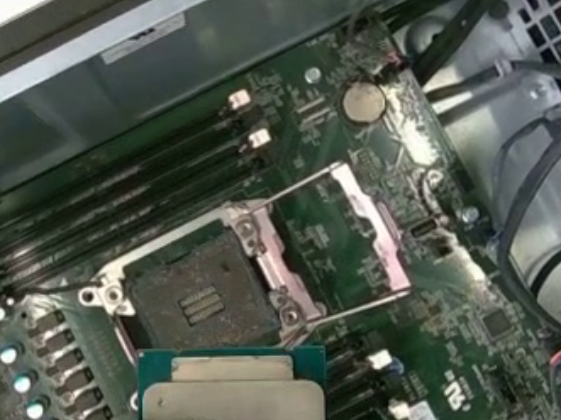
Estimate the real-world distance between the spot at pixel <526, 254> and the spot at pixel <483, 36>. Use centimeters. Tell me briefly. approx 11.4 cm
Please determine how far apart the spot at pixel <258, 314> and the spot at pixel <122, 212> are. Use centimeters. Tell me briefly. Close to 8.1 cm.
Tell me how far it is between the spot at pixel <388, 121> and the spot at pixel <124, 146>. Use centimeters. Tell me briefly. I'd say 12.9 cm.
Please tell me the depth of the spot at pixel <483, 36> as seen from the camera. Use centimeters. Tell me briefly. 36.2 cm.
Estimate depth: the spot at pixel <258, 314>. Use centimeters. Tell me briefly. Roughly 32.0 cm.
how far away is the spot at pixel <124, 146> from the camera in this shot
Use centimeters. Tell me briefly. The spot at pixel <124, 146> sits about 32.0 cm away.
